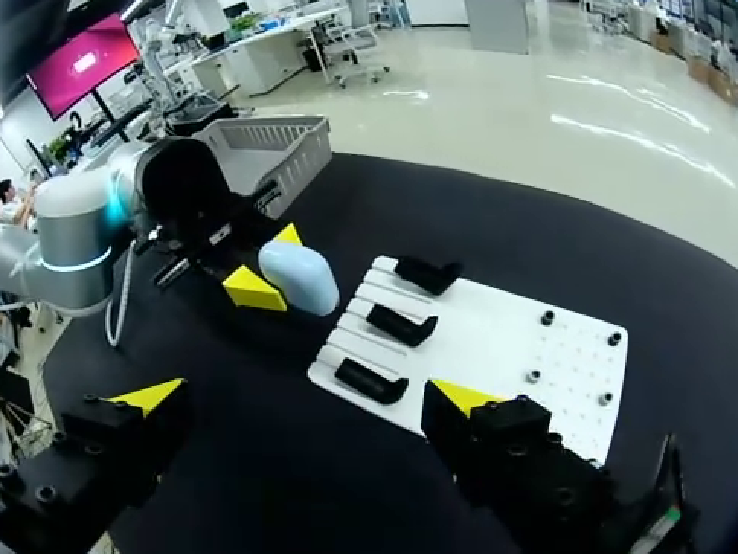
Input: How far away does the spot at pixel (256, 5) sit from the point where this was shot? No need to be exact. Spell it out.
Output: one hundred sixty-four inches
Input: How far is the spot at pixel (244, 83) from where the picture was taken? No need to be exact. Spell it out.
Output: one hundred twenty-five inches
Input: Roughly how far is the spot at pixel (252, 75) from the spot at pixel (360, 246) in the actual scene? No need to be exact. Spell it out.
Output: one hundred forty-seven inches
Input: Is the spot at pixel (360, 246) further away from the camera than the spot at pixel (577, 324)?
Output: yes
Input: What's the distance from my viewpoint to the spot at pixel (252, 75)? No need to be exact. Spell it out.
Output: one hundred twenty inches
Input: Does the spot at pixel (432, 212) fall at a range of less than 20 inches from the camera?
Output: yes
